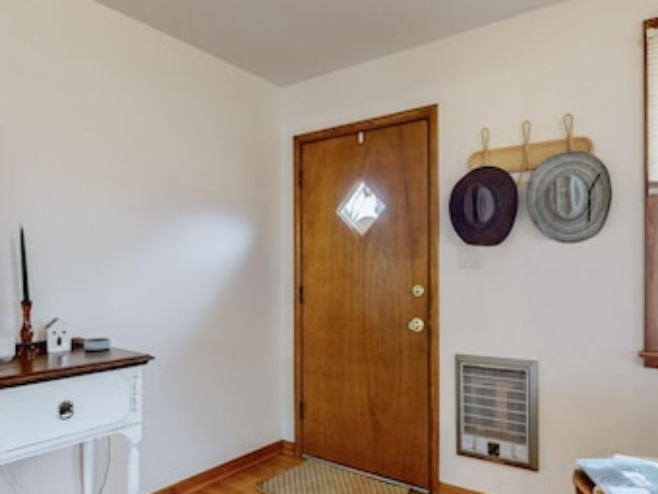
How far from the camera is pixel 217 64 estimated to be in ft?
9.49

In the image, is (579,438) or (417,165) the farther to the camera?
(417,165)

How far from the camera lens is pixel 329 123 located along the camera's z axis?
9.90 ft

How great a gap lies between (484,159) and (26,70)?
79.5 inches

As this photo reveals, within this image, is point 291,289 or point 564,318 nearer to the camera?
point 564,318

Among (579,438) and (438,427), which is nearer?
(579,438)

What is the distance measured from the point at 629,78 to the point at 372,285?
5.13 ft

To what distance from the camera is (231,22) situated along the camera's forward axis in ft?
8.15

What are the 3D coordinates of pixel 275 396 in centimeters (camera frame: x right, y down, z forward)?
(-33, 97, 316)

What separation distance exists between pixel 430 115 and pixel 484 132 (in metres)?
0.32

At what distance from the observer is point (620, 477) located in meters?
1.21

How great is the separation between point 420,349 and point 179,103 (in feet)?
5.94

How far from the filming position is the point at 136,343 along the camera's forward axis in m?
2.42

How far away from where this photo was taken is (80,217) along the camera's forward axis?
7.41 feet

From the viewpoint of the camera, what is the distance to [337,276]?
2928mm

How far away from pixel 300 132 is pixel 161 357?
1578 mm

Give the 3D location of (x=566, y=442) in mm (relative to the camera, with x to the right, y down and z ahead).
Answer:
(1073, 883, 2093)

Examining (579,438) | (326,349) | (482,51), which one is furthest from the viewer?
(326,349)

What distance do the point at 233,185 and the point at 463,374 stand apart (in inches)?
65.9

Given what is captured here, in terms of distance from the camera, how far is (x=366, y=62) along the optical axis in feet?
9.39

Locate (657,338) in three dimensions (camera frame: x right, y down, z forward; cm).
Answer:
(136, 38, 191)

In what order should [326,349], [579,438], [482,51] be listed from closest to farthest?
[579,438], [482,51], [326,349]

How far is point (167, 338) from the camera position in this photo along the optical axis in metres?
2.55
